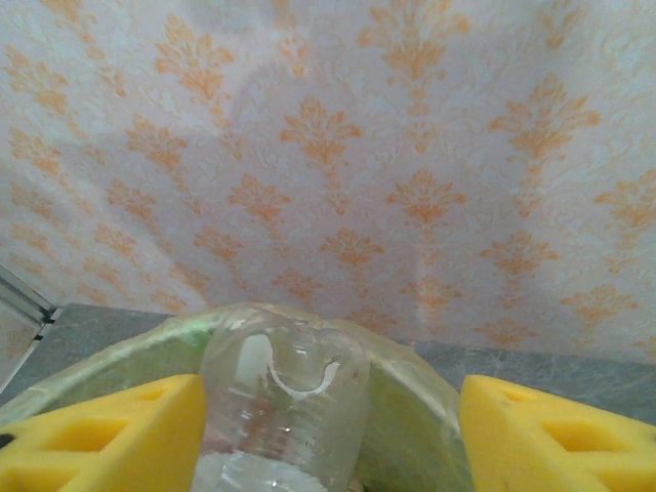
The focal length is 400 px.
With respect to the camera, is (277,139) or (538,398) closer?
(538,398)

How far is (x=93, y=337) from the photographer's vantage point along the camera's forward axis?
583 mm

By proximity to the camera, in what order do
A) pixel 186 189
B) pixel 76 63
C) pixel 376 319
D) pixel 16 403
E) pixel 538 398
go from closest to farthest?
1. pixel 538 398
2. pixel 16 403
3. pixel 76 63
4. pixel 186 189
5. pixel 376 319

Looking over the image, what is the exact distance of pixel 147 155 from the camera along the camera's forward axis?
13.35 inches

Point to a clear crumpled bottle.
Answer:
(282,411)

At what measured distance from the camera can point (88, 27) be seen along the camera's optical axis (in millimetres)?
259

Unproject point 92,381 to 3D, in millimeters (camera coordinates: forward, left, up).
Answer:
(196, 118, -69)

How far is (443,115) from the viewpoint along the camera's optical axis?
249mm

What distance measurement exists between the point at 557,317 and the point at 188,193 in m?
0.36

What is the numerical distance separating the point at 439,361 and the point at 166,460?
412mm

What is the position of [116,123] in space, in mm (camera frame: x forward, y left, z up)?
(319, 173, 96)

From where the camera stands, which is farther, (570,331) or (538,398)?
(570,331)

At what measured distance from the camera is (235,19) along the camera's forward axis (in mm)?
233

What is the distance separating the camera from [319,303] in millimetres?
459

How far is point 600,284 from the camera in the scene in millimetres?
329

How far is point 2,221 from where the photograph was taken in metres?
0.49

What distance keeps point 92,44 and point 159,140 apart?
0.257 feet

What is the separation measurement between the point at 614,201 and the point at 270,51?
0.804 ft
